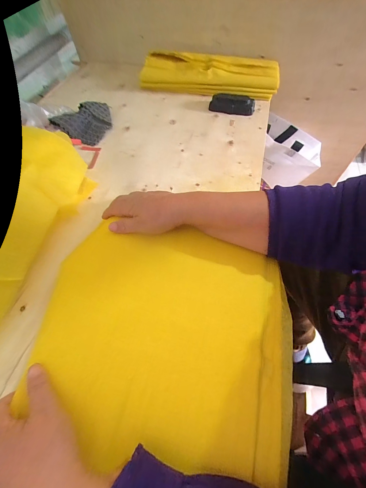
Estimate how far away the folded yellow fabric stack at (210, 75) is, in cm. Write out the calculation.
Edge pixels: (141, 69), (280, 81)
Actual size ≈ 38.4 cm
Size in the image = √((280 − 141)² + (81 − 69)²) = 140 px
Focal length ≈ 220 px
Distance = focal length × actual size / size in the image = 220 × 38.4 / 140 = 60.3 cm
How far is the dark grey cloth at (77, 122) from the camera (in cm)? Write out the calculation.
Edge pixels: (50, 124), (112, 124)
Actual size ≈ 15.0 cm
Size in the image = 112 − 50 = 62 px
Distance = focal length × actual size / size in the image = 220 × 15.0 / 62 = 53.2 cm
